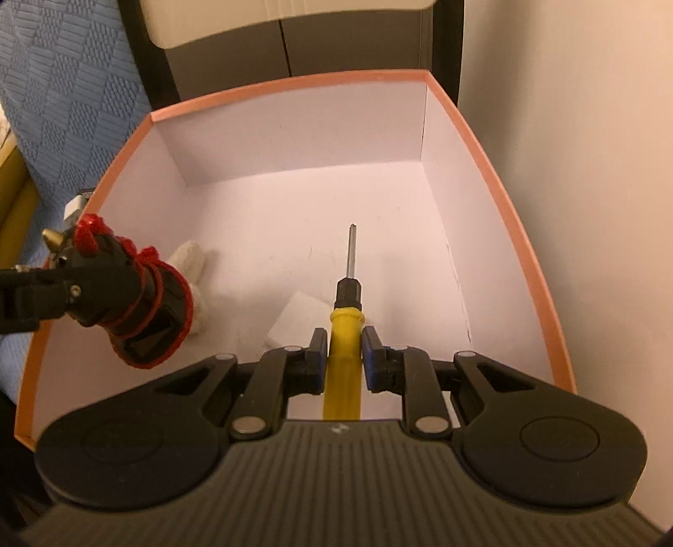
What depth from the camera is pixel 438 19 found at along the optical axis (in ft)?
0.759

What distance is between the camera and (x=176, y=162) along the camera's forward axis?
0.311 meters

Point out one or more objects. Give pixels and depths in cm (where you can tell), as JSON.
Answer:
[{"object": "yellow-handled screwdriver", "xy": [345, 333], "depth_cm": 13.7}, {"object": "box", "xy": [295, 88], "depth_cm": 26.6}, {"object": "white block", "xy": [299, 316]}, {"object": "wall", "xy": [568, 126], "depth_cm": 26.3}]

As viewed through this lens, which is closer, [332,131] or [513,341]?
[513,341]

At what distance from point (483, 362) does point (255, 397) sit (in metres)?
0.064

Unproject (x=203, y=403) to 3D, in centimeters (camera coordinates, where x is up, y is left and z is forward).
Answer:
(-3.0, 3.2, 6.2)

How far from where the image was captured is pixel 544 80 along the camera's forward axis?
278mm

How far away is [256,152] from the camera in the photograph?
322 millimetres

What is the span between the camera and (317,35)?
25.7cm

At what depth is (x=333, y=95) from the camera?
0.279 m

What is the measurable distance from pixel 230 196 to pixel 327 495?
335 millimetres

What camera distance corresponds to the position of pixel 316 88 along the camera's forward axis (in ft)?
0.888

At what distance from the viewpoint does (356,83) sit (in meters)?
0.266

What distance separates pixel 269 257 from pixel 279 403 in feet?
0.741

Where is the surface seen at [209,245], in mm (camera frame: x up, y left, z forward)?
(25, 133, 293)

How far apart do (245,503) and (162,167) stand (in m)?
0.342

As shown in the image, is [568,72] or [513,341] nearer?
[513,341]

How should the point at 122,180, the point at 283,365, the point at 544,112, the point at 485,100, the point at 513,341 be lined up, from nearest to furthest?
the point at 283,365 → the point at 513,341 → the point at 122,180 → the point at 544,112 → the point at 485,100
